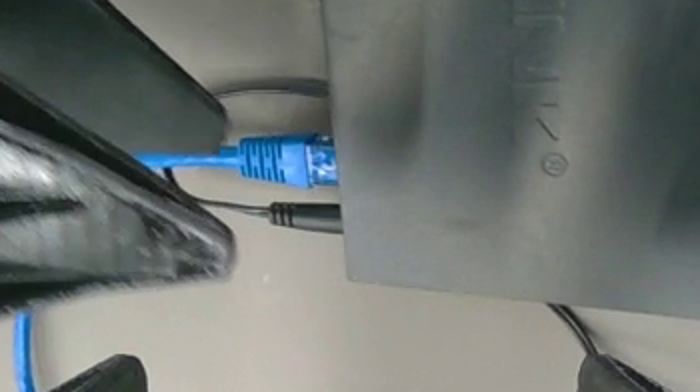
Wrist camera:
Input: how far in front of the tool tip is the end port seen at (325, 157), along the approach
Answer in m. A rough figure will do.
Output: Approximately 0.07 metres.
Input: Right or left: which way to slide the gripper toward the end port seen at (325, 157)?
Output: I'm going with left.
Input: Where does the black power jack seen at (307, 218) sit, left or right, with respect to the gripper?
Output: Left, no doubt.
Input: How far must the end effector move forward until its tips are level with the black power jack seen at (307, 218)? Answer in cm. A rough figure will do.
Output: It's 7 centimetres.
